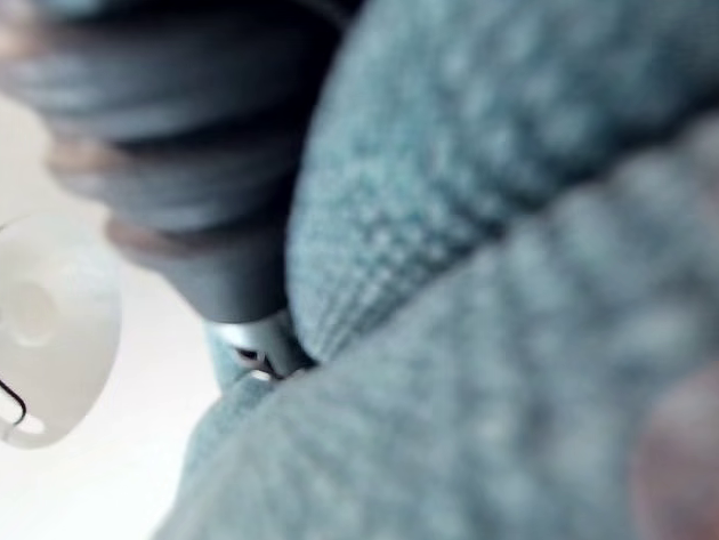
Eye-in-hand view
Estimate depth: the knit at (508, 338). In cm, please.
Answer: It's roughly 4.7 centimeters from the lens.
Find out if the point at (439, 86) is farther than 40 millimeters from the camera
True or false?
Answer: true
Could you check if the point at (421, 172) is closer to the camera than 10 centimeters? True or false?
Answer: true
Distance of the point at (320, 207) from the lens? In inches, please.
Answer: Its depth is about 3.2 inches.
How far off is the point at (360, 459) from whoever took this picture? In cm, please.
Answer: It's roughly 7.1 centimeters from the lens.
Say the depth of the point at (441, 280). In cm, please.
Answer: I'd say 8.2 centimeters.
